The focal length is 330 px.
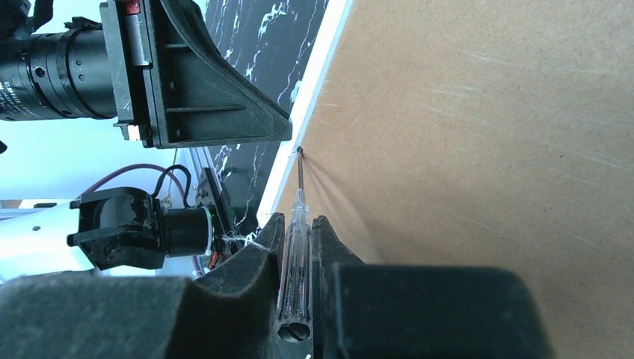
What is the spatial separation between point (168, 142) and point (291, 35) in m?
0.144

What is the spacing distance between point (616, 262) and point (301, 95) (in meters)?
0.177

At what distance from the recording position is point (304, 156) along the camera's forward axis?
0.217m

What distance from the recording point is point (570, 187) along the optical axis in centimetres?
9.4

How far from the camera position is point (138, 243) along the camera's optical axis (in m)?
0.349

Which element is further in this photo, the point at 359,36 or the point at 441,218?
the point at 359,36

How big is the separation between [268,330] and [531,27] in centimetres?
12.1

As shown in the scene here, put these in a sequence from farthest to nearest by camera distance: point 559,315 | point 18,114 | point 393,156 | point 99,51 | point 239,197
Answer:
point 239,197, point 18,114, point 99,51, point 393,156, point 559,315

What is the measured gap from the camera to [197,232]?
399mm

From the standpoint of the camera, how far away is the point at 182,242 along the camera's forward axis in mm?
392

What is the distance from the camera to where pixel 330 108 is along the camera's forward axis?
0.193 metres

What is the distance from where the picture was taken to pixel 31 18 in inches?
7.63

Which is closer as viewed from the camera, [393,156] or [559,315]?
[559,315]

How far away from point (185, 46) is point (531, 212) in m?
0.199

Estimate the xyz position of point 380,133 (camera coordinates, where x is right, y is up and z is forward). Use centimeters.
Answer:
(3.1, 2.4, 15.9)

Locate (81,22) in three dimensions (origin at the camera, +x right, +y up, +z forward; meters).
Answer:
(-0.152, 0.104, 0.207)

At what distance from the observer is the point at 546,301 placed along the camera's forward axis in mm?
98
